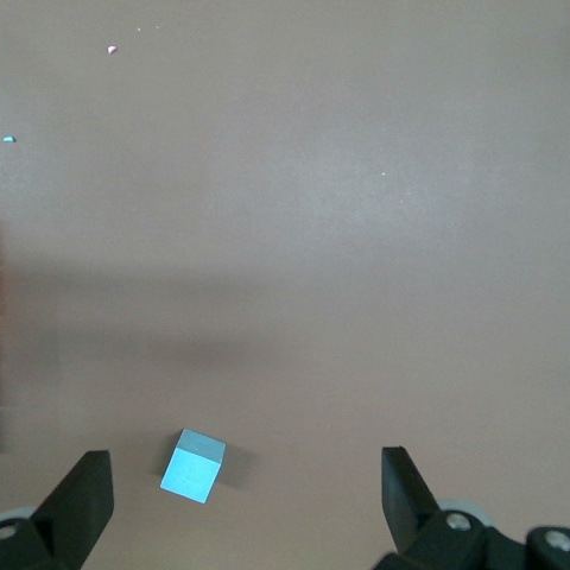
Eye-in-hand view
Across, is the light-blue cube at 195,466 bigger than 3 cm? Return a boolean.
True
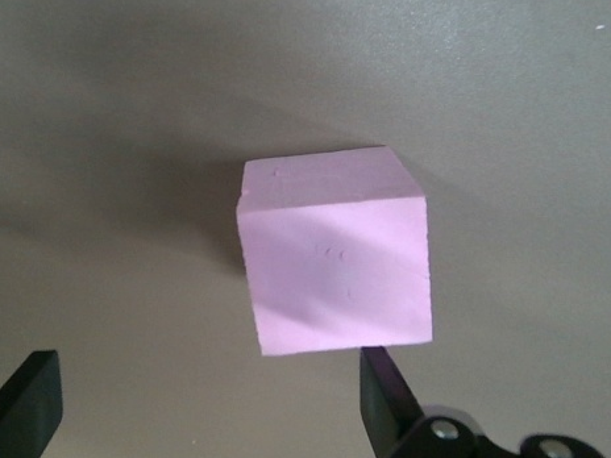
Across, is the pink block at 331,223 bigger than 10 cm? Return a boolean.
False
